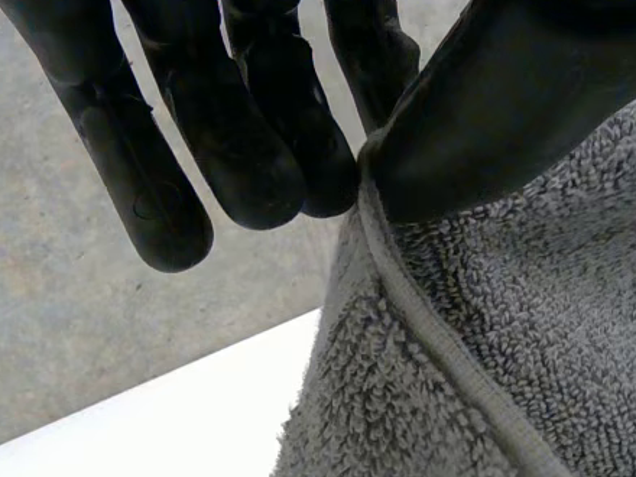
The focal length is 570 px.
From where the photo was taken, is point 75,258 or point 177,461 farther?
point 75,258

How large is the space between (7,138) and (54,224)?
91 mm

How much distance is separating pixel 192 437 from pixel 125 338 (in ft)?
0.61

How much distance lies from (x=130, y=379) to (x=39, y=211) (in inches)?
7.74

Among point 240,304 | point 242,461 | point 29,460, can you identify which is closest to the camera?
point 242,461

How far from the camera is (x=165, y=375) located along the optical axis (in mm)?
620

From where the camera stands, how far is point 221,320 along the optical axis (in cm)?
64.0

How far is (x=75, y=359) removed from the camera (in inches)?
23.24

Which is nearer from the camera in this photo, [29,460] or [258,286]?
[29,460]

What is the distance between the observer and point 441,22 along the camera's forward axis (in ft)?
2.32

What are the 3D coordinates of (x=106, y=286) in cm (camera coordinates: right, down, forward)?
(-21.9, 5.1, 59.5)

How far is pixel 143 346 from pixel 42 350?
0.10 metres

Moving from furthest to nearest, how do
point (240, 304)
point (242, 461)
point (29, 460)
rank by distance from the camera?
1. point (240, 304)
2. point (29, 460)
3. point (242, 461)

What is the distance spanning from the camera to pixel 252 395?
1.654 feet

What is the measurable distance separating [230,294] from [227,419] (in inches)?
7.57

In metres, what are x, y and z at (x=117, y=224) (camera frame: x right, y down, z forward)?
(-0.206, -0.014, 0.594)

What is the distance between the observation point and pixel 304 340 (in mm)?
591

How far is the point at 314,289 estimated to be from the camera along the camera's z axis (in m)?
0.68

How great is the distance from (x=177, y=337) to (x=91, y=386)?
99 mm

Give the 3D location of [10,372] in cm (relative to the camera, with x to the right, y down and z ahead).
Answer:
(-30.7, 13.4, 57.0)

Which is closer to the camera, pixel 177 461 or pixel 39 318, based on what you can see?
pixel 177 461

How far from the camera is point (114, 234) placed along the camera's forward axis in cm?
59.5

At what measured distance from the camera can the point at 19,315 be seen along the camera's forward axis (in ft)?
1.87
